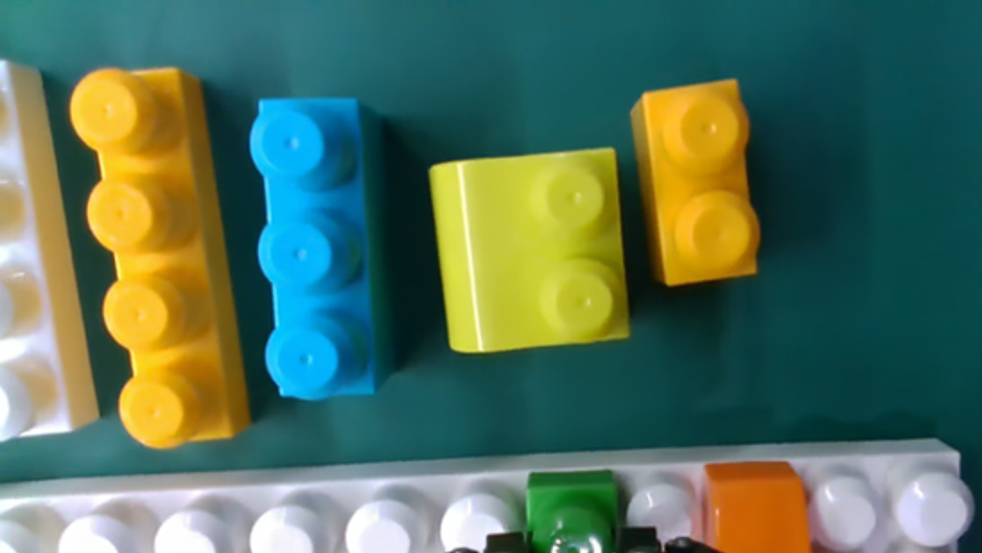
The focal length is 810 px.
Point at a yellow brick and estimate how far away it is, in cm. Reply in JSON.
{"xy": [137, 108], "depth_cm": 25.5}
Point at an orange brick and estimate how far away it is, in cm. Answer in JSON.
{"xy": [756, 496], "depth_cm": 27.7}
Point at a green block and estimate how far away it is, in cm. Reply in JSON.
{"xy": [571, 496], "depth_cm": 23.6}
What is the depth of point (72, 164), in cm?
29.3
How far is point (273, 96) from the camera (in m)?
0.294
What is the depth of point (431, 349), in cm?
31.0
